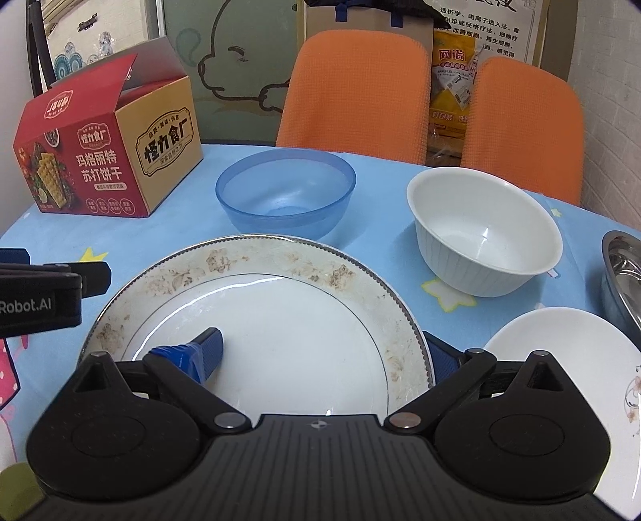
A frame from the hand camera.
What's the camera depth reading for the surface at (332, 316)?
Looking through the camera, the surface at (332, 316) is about 163 mm away.
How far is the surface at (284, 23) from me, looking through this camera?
Relative to the camera, the surface at (284, 23) sits at a depth of 959 mm.
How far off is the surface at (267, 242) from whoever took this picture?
The range from the camera to the surface at (267, 242) is 182 mm.
